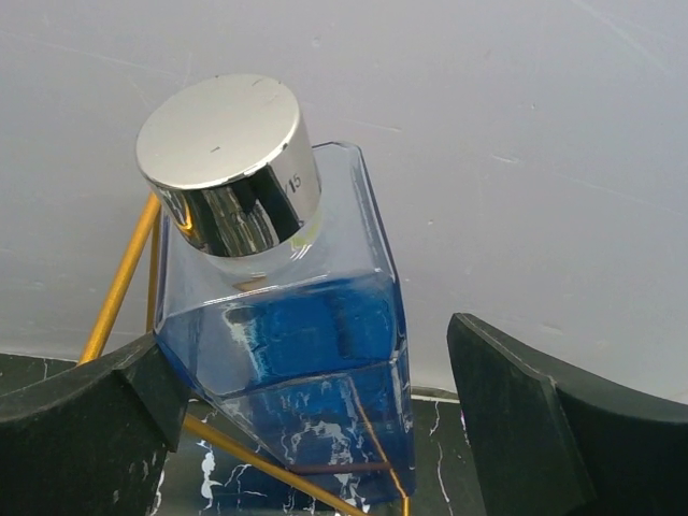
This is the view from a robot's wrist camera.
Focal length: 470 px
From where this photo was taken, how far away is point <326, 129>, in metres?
0.207
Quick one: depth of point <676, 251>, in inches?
10.9
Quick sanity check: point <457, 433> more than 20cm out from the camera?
yes
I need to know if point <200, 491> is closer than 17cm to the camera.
no
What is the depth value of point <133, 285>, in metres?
0.278
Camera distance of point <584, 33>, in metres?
0.181
